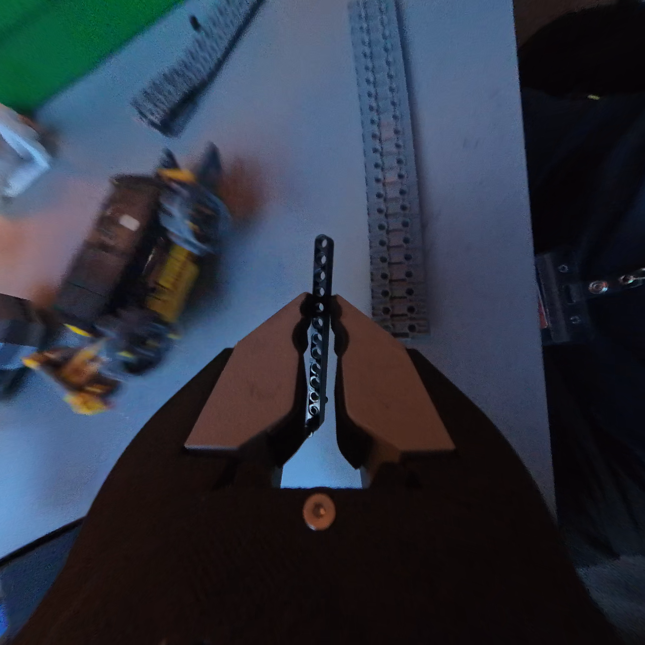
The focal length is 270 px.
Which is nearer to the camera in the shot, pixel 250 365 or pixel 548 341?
pixel 250 365

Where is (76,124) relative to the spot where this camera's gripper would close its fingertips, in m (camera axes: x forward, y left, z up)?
(0.121, 0.247, 0.185)

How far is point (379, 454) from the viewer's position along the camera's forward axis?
66 mm

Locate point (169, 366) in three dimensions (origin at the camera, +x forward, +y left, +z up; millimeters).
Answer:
(215, 122, -35)

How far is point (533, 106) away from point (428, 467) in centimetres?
38.8

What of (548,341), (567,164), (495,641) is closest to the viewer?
(495,641)

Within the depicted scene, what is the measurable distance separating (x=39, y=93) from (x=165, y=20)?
0.149 m

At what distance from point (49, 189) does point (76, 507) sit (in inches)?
11.48

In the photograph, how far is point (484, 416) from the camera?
72mm

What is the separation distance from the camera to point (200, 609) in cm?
3.9

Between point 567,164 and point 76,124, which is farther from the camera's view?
point 76,124

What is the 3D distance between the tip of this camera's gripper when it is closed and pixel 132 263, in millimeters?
117

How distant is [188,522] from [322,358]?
9.3 centimetres

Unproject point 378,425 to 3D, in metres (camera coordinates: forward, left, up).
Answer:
(0.069, -0.014, -0.026)

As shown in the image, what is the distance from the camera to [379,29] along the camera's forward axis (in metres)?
0.216

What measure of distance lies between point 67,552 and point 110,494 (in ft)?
0.727

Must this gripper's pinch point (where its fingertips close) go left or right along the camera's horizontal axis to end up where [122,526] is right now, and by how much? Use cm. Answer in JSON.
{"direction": "left", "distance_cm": 3.8}

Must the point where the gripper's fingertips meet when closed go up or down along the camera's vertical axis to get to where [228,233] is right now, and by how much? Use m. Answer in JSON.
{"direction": "up", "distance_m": 0.058}

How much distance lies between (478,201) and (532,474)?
17.7cm

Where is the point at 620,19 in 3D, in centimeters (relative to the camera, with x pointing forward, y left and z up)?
(42.2, -46.4, 47.2)

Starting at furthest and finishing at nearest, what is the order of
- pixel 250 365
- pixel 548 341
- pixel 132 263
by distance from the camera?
pixel 548 341 > pixel 132 263 > pixel 250 365

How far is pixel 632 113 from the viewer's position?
223 mm

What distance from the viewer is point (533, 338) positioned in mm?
170

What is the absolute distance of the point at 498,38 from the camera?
0.200 meters

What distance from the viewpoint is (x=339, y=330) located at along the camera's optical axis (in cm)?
10.7

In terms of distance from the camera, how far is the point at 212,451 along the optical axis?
0.064 metres
